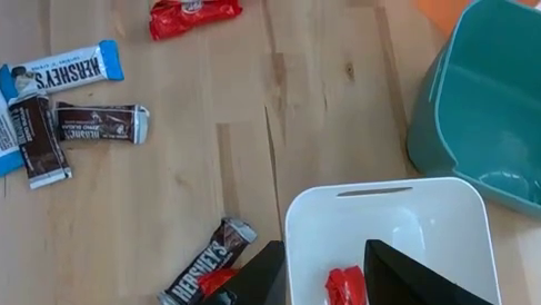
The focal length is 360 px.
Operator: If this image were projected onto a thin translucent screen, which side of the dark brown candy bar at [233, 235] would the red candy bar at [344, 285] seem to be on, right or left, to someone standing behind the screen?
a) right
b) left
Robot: b) left
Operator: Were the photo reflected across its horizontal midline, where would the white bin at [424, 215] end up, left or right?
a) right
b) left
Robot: a) right
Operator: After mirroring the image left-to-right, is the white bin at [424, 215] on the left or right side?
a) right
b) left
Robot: b) left
